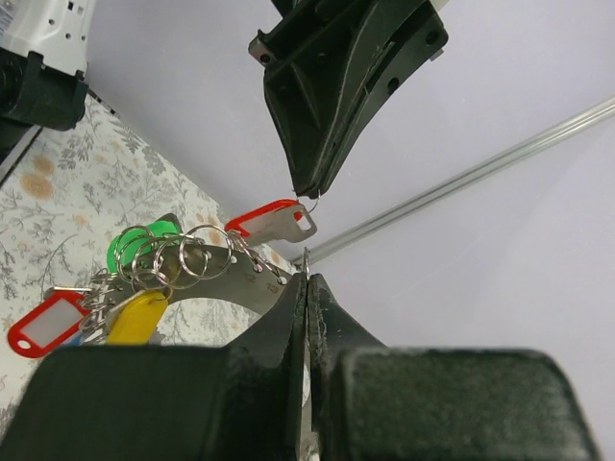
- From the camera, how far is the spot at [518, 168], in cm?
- 91.8 centimetres
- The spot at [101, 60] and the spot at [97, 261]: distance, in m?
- 0.412 metres
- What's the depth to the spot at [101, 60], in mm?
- 693 millimetres
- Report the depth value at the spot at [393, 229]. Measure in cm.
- 103.3 centimetres
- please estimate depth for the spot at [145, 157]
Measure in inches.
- 28.2 inches
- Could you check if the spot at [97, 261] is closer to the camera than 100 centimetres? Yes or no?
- yes
